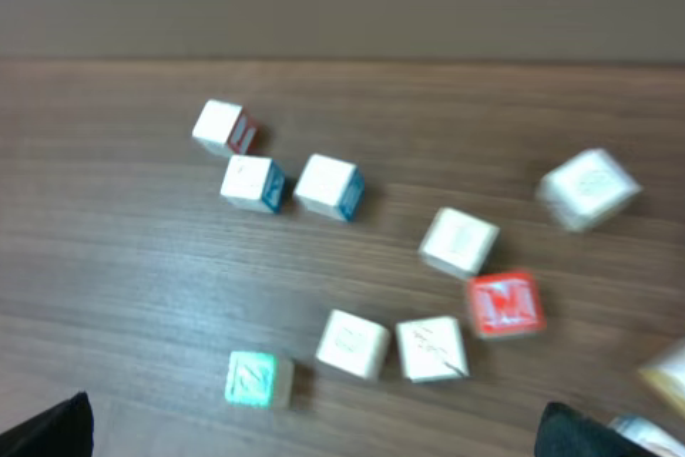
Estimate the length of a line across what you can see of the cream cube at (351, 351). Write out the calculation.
True span ≈ 3.0 cm
Edge pixels: (345, 370), (363, 319)
Span in the image = √((363 − 345)² + (370 − 319)²) = 54 px
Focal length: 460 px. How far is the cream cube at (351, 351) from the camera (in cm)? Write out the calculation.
Depth = focal length × true span / span in the image = 460 × 3.0 / 54 = 25.6 cm
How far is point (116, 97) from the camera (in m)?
0.417
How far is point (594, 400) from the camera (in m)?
0.249
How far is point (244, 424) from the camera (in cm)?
29.8
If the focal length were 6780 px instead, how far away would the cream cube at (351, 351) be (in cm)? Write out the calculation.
Depth = focal length × true span / span in the image = 6780 × 3.0 / 54 = 376.7 cm
